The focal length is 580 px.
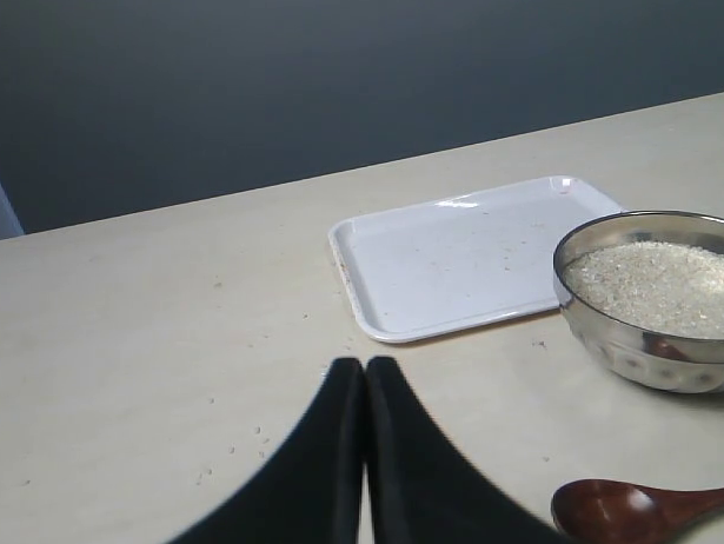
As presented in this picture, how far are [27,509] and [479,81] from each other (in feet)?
2.668

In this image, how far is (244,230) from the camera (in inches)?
24.28

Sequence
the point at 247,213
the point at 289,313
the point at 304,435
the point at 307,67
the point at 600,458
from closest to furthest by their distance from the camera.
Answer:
the point at 304,435, the point at 600,458, the point at 289,313, the point at 247,213, the point at 307,67

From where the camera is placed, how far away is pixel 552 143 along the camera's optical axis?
722 millimetres

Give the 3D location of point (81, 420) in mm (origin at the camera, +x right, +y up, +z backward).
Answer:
(-193, -102, -405)

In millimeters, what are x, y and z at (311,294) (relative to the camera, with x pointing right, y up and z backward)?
(-44, -20, -499)

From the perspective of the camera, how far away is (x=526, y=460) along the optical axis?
1.099ft

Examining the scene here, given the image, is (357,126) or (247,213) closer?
(247,213)

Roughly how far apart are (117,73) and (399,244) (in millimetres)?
514

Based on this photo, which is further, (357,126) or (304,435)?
(357,126)

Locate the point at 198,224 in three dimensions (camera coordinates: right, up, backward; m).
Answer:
(-0.182, 0.053, -0.642)

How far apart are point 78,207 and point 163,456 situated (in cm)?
64.5

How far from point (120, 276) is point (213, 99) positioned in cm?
37.8

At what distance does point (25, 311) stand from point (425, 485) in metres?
0.557

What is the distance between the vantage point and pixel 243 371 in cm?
42.5

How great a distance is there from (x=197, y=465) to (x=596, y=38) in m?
0.874

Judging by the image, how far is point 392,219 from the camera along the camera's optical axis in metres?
0.585

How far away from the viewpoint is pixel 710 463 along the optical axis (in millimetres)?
321

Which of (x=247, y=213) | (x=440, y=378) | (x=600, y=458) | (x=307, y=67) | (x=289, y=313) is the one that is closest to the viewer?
(x=600, y=458)

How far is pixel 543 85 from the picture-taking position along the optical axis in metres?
0.943

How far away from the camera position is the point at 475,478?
0.075 m

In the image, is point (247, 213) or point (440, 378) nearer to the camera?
point (440, 378)

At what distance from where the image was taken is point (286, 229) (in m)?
0.608
